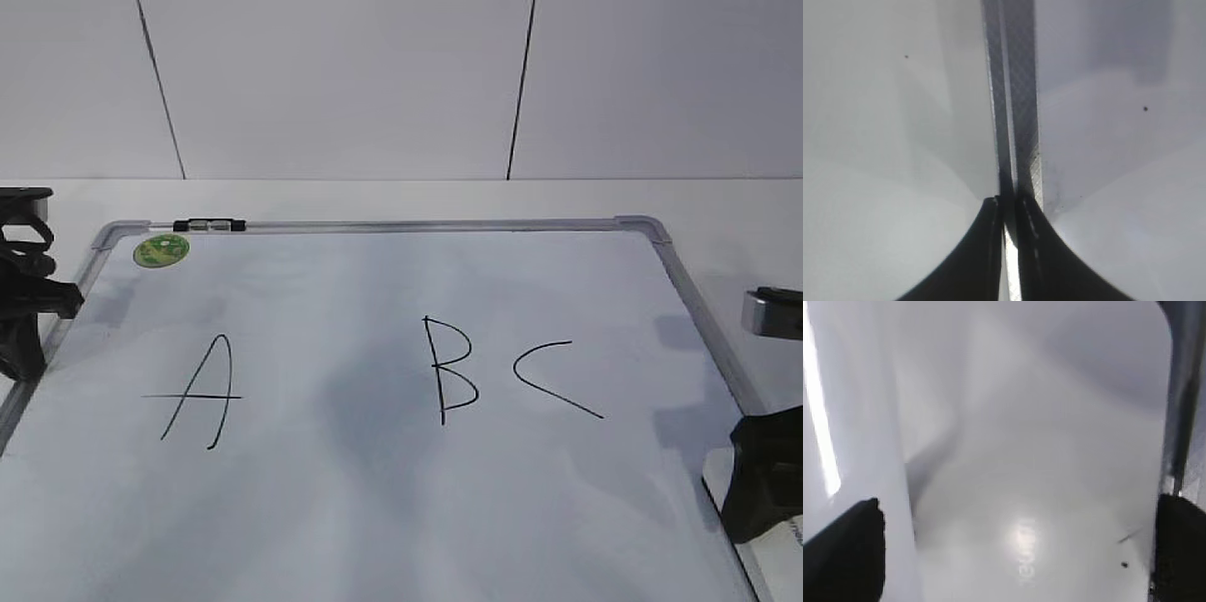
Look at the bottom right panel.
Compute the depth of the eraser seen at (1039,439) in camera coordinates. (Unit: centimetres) Somewhere near 10.7 cm.
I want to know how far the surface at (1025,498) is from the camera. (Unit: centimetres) It's about 11.4 cm away.
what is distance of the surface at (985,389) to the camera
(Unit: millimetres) Estimated at 105 mm.
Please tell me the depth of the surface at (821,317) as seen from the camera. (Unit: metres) It's about 0.141 m away.
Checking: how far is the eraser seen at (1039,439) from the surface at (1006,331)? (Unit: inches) About 1.0 in, straight-line.
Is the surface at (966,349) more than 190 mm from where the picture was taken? no
